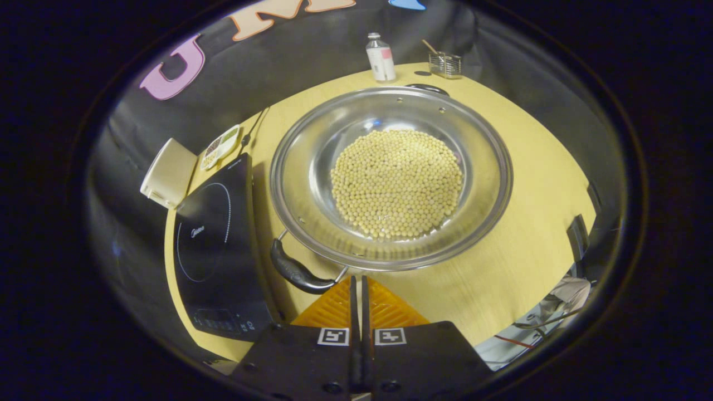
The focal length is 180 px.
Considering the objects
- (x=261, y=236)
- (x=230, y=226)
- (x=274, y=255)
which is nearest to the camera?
(x=274, y=255)

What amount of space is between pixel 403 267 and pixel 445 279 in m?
0.08

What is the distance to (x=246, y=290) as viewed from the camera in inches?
6.16

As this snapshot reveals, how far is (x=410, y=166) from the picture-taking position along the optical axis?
224 millimetres

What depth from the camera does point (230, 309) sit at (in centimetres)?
14.7

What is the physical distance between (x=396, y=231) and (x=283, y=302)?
18.6 centimetres

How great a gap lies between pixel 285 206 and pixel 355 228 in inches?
3.28

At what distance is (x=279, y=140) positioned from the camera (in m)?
0.35

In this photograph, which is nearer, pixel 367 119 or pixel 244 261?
pixel 244 261

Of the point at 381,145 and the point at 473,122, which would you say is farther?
the point at 381,145

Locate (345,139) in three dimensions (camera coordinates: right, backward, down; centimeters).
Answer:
(-1.9, -25.5, -11.3)

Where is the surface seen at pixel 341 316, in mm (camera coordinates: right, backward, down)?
(-9, -85, 74)

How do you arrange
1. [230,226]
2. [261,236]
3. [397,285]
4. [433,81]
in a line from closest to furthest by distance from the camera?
1. [397,285]
2. [230,226]
3. [261,236]
4. [433,81]

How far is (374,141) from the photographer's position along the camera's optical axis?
248mm

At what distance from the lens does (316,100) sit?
0.40 m

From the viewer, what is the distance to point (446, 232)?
0.17 m

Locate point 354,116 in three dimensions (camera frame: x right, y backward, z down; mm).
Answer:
(-4, -244, -155)

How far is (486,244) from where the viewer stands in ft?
0.56

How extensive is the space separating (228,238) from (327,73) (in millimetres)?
583

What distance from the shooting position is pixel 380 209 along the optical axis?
210 millimetres

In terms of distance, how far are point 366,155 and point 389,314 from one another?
219 millimetres

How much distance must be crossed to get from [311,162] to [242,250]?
6.45 inches

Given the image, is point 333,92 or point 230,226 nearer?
point 230,226
